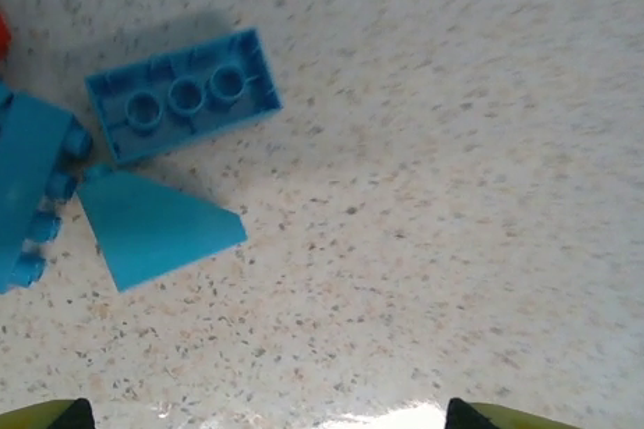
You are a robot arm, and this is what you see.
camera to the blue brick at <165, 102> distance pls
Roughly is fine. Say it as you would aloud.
eight inches
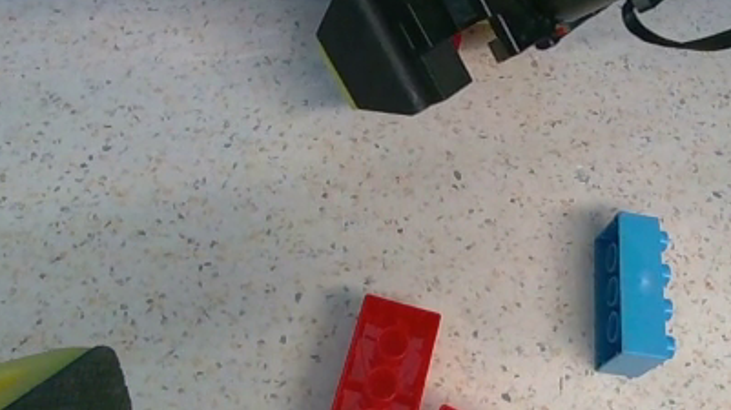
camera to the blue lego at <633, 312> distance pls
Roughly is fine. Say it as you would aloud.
eleven inches
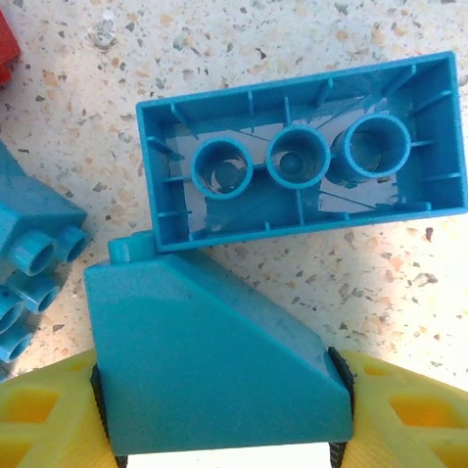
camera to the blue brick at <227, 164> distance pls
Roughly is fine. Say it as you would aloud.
four inches
